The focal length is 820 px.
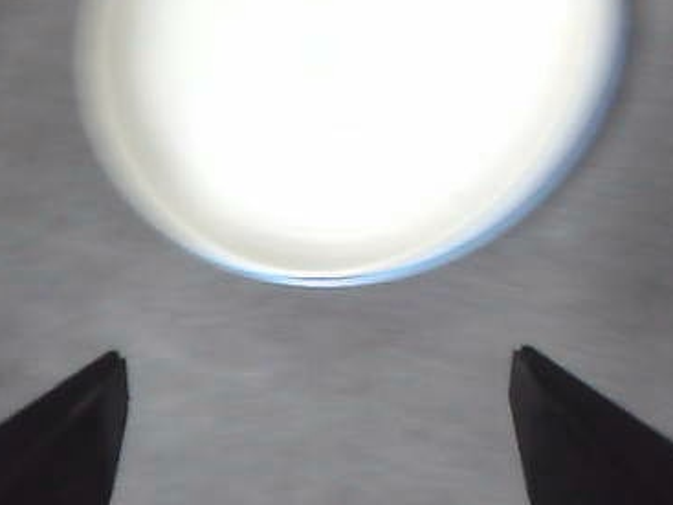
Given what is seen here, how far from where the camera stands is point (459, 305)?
31.5cm

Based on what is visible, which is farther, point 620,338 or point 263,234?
point 263,234

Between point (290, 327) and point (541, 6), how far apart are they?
0.526 feet

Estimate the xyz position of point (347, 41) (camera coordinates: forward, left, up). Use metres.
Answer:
(0.340, -0.005, 0.088)

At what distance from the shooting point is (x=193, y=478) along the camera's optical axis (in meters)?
0.33

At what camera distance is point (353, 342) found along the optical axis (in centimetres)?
32.2

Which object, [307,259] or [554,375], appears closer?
[554,375]

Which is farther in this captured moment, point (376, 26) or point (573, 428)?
point (376, 26)

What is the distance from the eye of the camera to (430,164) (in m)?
0.32

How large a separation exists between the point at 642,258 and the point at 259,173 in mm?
150

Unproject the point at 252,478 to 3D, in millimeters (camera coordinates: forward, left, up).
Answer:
(321, 32, -85)

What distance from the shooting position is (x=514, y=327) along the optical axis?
0.31 meters

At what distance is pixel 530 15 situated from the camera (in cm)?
32.1

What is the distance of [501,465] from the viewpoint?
0.30 meters

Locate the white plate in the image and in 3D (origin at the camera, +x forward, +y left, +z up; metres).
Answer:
(351, 28), at (0.340, -0.006, 0.094)

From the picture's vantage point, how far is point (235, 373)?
13.02 inches

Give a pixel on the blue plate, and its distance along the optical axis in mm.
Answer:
(321, 276), 310 mm

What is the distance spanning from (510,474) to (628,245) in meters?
0.09

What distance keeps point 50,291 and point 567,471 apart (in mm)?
295
